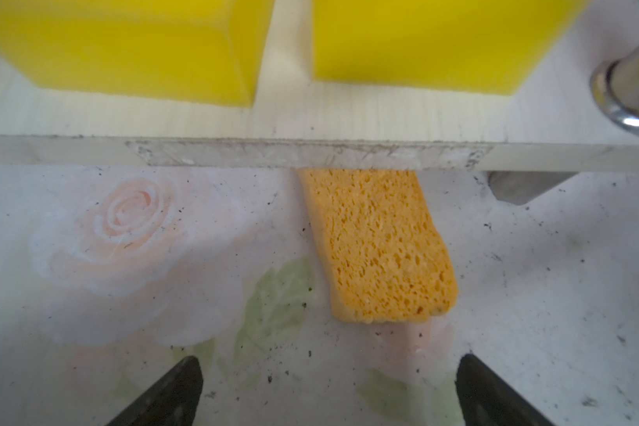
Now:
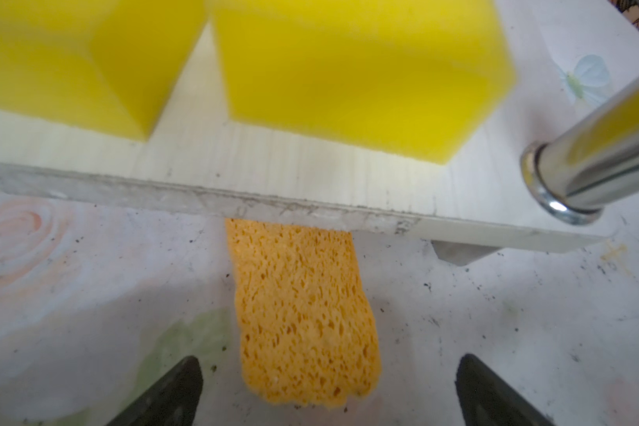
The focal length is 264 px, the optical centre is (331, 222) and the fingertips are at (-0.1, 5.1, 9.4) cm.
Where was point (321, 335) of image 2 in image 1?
[399, 266]
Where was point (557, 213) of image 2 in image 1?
[632, 128]
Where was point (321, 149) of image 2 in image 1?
[394, 97]
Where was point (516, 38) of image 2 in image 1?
out of view
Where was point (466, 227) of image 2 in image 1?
[537, 151]
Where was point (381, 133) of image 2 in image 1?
[451, 72]
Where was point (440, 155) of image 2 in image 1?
[508, 87]
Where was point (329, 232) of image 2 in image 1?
[396, 178]
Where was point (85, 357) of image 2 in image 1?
[204, 300]
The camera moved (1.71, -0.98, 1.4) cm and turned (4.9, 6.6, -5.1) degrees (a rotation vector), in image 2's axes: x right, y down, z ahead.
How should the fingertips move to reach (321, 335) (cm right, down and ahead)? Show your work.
In image 1: (399, 266)
Lens distortion: small
Without the rotation = (399, 266) rotated by (-4.9, -6.6, 5.1) degrees = (363, 293)
Disparity in x = 363 - 321 = 42 px
Pixels from centre = 363 - 331 = 32 px
Depth = (focal length × move right - pixels from centre × move ahead) / disparity = (264 × 1.71 - 32 × 1.4) / 42 = (451.44 - 44.8) / 42 = 406.64 / 42 = 9.7 cm
Right of the camera ≈ -0.4 cm
Down from the camera ≈ 3.9 cm
Offset = (right, down, depth) - fingertips = (-0.4, 3.9, 9.7) - (-0.1, 5.1, 9.4) = (-0.3, -1.2, 0.3) cm
Between the fingers? maybe
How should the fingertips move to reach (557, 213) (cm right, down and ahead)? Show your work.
In image 1: (632, 128)
Lens distortion: small, but non-square pixels can throw off triangulation
Estimated depth ≈ 8.6 cm
Right of the camera = (x - centre x) × depth / focal length = (557 - 331) × 8.6 / 264 = 7.4 cm
Down from the camera = (y - centre y) × depth / focal length = (213 - 222) × 8.6 / 264 = -0.3 cm
Offset = (right, down, depth) - fingertips = (7.4, -0.3, 8.6) - (-0.1, 5.1, 9.4) = (7.5, -5.4, -0.8) cm
Between the fingers? no
